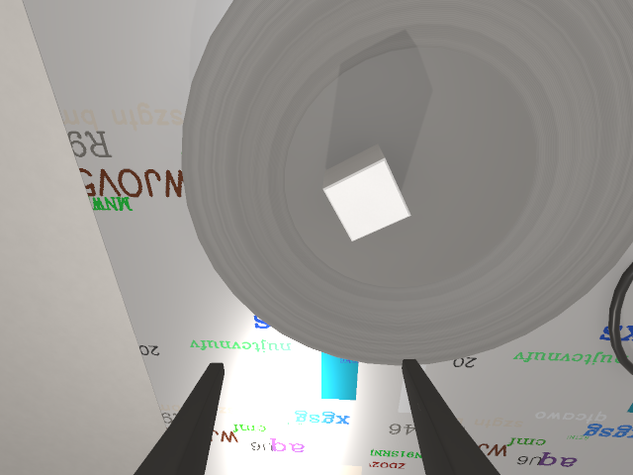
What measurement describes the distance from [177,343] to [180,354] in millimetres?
12

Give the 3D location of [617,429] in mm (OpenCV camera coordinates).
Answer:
(266, 170, 297)

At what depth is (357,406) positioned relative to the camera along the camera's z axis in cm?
30.1

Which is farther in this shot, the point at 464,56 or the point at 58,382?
the point at 58,382

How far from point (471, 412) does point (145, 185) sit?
0.32 m

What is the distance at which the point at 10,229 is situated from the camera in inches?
48.81

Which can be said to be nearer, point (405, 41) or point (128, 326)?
point (405, 41)

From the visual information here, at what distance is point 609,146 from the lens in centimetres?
17.5

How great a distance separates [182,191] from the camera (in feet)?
0.71

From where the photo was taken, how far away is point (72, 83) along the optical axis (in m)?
0.19

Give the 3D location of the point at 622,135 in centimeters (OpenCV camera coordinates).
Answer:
(15.4, -5.2, 17.0)

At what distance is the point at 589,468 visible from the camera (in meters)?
0.32

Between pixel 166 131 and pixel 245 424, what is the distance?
0.892ft

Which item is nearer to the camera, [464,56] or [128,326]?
[464,56]

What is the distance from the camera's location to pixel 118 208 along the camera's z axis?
8.80 inches

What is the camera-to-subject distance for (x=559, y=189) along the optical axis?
0.634ft

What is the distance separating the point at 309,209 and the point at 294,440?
0.813 ft
